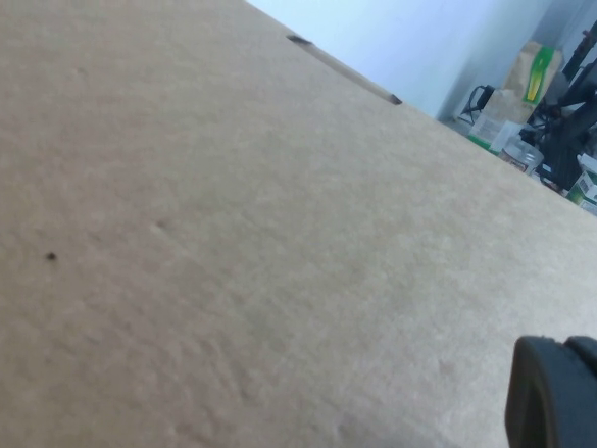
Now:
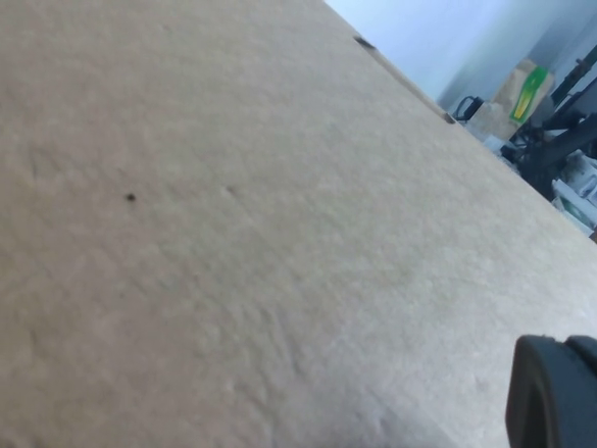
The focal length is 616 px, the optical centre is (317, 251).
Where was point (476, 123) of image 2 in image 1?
[490, 112]
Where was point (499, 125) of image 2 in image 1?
[513, 109]
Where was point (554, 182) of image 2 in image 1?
[579, 157]
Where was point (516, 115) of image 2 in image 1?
[529, 98]
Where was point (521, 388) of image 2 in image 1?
on the gripper
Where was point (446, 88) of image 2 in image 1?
[454, 82]
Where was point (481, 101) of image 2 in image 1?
[491, 89]
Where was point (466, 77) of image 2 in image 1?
[473, 68]
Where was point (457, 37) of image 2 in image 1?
[457, 31]
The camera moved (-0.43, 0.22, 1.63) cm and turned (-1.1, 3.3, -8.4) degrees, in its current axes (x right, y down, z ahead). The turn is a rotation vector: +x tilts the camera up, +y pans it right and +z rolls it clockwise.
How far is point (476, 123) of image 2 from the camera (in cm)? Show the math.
Match in image 1: (490, 112)
Lens distortion: small
Corrected for the turn = (490, 112) rotated by (1.1, -3.3, 8.4) degrees = (472, 126)
Shift in x = 472 - 476 = -4 px, too small to triangulate
Depth ≈ 132.4 cm
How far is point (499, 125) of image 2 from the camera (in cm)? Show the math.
Match in image 1: (513, 109)
Lens distortion: small
Corrected for the turn = (513, 109) rotated by (1.1, -3.3, 8.4) degrees = (495, 126)
Shift in x = 495 - 499 = -4 px, too small to triangulate
Depth ≈ 129.8 cm
